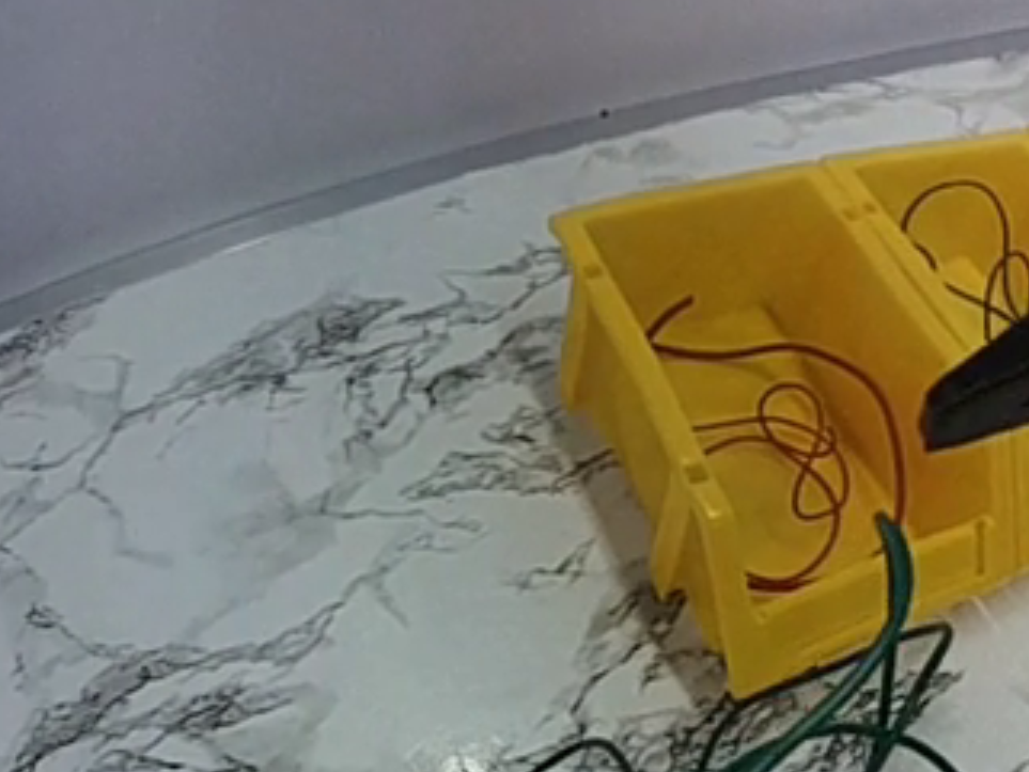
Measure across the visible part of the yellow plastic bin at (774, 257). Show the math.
Actual span ≈ 13.0 cm
Edge pixels: (625, 469), (950, 324)
Span in the image = √((950 - 625)² + (469 - 324)²) = 356 px
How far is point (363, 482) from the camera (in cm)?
40.8
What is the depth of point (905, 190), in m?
0.45
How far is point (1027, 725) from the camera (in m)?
0.38
